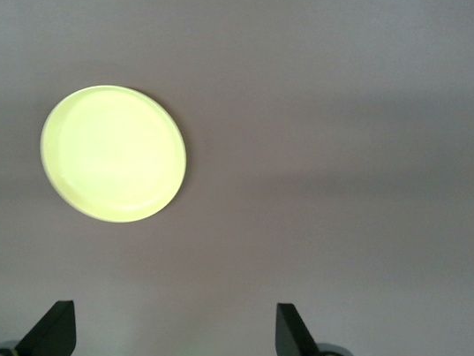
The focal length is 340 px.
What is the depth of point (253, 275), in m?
0.529
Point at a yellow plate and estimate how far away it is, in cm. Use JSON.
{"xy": [114, 150], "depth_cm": 44.8}
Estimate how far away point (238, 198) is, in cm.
47.6
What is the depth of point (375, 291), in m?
0.536
